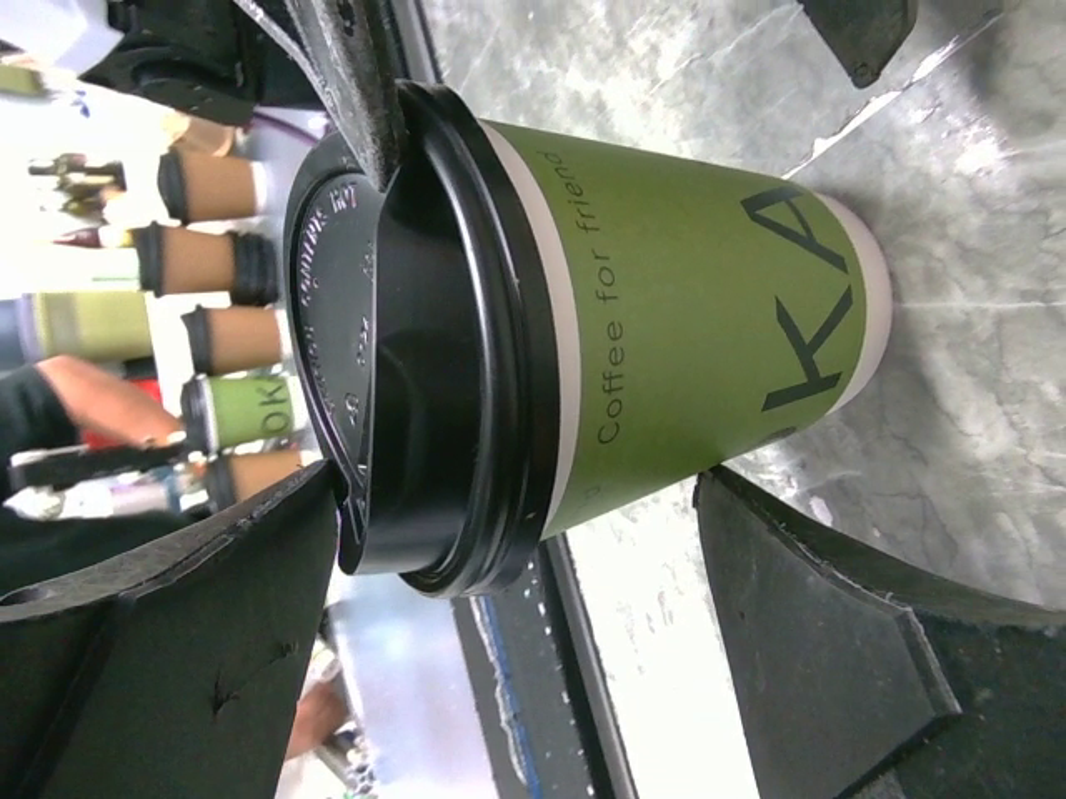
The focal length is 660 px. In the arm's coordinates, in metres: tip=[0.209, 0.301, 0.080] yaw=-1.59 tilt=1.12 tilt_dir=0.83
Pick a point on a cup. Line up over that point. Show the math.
Cup: pixel (575, 323)
Where the gripper would land: (751, 426)
Error right in the picture ≈ 0.047 m, after correcting for the viewing angle (in raw pixels, the point is left of the landing spot)
Error up in the picture ≈ 0.042 m
Picture right, in the arm's axes = (cos(yaw), sin(yaw)) = (cos(-1.59), sin(-1.59)) = (-0.019, -1.000)
Picture up, in the arm's axes = (-sin(yaw), cos(yaw)) = (1.000, -0.019)
Move = error right * picture right + error up * picture up = 0.047 * (-0.019, -1.000) + 0.042 * (1.000, -0.019) = (0.041, -0.048) m
Goal = tip + move = (0.209, 0.301) + (0.041, -0.048) = (0.250, 0.253) m
Distance to move = sqrt(0.041^2 + (-0.048)^2) = 0.063 m
Lined up before the move (within 0.02 m)? 0.063 >= 0.02, so no
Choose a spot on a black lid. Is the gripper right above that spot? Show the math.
Black lid: pixel (423, 348)
Where the gripper would land: (751, 426)
Error right in the picture ≈ 0.042 m, after correcting for the viewing angle (in raw pixels, the point is left of the landing spot)
Error up in the picture ≈ 0.039 m
Picture right, in the arm's axes = (cos(yaw), sin(yaw)) = (cos(-1.59), sin(-1.59)) = (-0.019, -1.000)
Picture up, in the arm's axes = (-sin(yaw), cos(yaw)) = (1.000, -0.019)
Move = error right * picture right + error up * picture up = 0.042 * (-0.019, -1.000) + 0.039 * (1.000, -0.019) = (0.038, -0.043) m
Goal = tip + move = (0.209, 0.301) + (0.038, -0.043) = (0.247, 0.258) m
Distance to move = sqrt(0.038^2 + (-0.043)^2) = 0.057 m
Lined up (within 0.02 m)? 0.057 >= 0.02, so no
